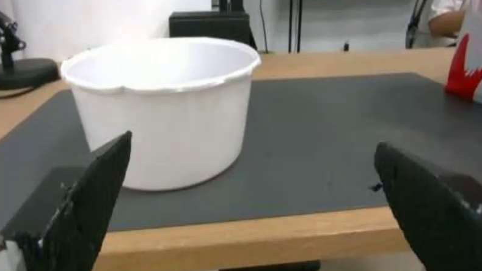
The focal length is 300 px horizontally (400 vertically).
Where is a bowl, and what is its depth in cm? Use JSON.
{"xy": [164, 111], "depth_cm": 29.1}
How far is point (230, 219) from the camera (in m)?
0.299
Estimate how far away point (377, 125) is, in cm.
46.4
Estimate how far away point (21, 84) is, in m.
0.642
